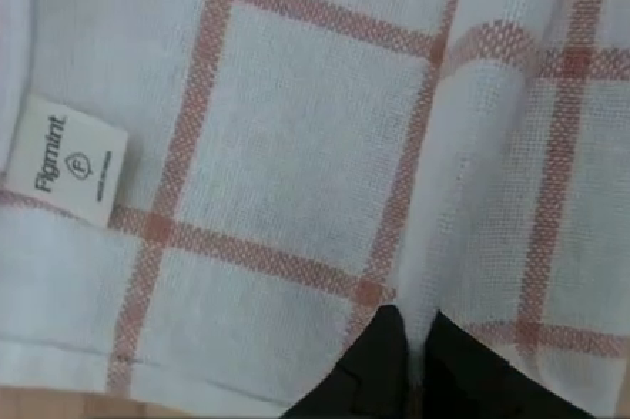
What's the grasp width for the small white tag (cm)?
2.8 cm
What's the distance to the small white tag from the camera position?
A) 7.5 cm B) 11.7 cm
B
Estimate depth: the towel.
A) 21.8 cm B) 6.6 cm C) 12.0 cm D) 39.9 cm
C
